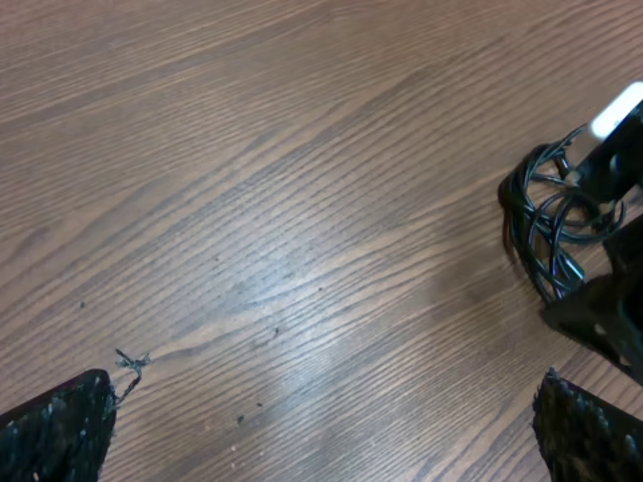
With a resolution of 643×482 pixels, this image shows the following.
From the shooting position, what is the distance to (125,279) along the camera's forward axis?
31.8 centimetres

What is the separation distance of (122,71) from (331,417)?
323 millimetres

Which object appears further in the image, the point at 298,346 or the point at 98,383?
the point at 298,346

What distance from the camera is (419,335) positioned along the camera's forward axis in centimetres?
33.8

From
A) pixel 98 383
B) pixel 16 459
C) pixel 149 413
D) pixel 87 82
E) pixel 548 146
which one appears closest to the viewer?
pixel 16 459

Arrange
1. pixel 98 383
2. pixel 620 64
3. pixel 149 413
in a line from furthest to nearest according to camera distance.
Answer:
1. pixel 620 64
2. pixel 149 413
3. pixel 98 383

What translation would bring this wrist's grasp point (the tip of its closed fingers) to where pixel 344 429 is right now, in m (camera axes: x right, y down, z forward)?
(0.016, 0.101, 0.216)

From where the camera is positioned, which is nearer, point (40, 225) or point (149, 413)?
point (149, 413)

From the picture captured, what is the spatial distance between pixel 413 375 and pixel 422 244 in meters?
0.10

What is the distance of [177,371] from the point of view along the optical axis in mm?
306

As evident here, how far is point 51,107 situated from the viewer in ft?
1.14

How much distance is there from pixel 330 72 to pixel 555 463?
36.7cm

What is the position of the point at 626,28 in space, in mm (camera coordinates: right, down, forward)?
(335, -233, 466)

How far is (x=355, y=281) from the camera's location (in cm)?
34.3

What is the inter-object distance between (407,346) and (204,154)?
0.22 m

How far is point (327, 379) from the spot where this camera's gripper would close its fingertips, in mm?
234

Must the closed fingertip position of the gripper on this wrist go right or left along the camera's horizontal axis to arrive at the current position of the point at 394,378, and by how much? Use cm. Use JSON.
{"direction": "right", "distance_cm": 5.4}

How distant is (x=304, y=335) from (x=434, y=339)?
10.2cm

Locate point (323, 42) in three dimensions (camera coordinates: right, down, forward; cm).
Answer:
(0.2, -18.4, 40.1)

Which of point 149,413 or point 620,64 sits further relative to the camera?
point 620,64

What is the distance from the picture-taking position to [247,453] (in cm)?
29.8

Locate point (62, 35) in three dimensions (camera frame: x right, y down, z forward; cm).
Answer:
(-21.6, -17.2, 36.5)

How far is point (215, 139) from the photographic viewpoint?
359mm

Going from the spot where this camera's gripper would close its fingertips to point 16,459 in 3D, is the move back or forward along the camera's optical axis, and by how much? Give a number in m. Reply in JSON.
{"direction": "back", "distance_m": 0.028}

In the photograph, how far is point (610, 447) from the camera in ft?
0.23

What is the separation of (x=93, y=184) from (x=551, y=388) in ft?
1.11

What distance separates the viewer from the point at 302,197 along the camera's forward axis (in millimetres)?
356
